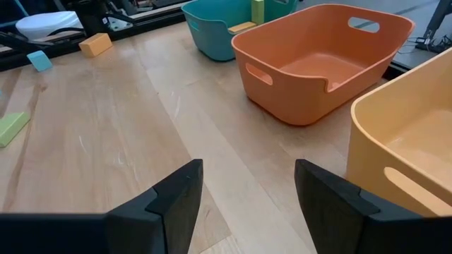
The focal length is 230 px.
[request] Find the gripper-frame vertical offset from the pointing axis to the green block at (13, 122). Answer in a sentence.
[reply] The up/down offset of the green block at (13, 122) from the tool axis, in gripper coordinates, is 5.0 centimeters down.
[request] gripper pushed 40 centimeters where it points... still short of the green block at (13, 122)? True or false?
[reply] False
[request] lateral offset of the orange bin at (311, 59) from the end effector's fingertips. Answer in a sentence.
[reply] I need to move sideways to line up with the orange bin at (311, 59), and the move is 13.1 centimeters to the right.
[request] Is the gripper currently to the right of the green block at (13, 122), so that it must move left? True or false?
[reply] True
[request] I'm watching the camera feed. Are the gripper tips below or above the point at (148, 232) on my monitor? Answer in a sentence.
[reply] In the photo, the gripper tips are above the point at (148, 232).
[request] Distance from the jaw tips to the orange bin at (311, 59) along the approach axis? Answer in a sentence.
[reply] The remaining forward travel before the fingers are even with the orange bin at (311, 59) is 30.5 centimeters.
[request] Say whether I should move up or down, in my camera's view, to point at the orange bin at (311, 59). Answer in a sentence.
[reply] Pointing the TCP at the orange bin at (311, 59) means moving it in the image up.
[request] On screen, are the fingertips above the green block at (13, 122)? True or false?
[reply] False.
